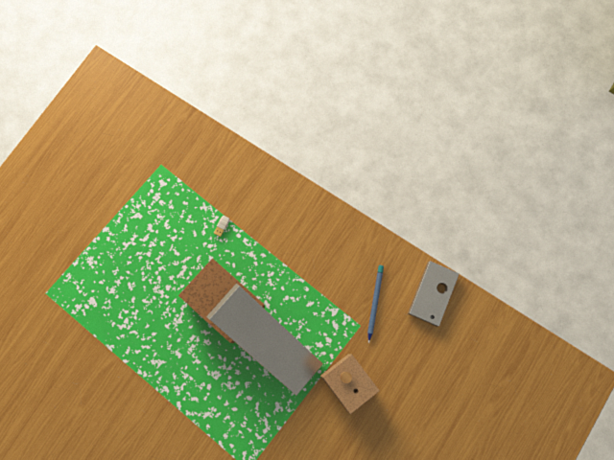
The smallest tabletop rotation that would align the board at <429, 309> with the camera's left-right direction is 67 degrees.
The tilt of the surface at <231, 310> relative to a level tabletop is 30 degrees.
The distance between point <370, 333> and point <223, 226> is 11 inches.
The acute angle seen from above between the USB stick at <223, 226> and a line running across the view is 64 degrees.
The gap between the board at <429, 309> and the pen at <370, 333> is 2 inches.
